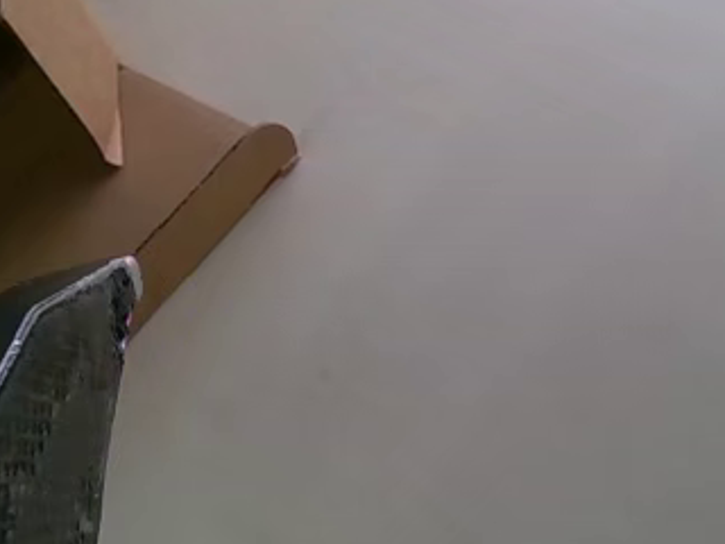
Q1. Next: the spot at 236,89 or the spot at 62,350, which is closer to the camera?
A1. spot at 62,350

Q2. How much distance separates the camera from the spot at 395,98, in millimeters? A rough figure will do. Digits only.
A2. 207

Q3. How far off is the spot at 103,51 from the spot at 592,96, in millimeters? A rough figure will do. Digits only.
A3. 122

